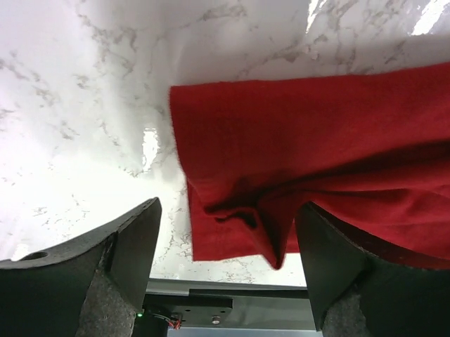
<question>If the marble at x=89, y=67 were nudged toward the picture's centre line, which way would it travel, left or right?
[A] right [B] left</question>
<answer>A</answer>
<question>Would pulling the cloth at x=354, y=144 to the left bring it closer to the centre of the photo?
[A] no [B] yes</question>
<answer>B</answer>
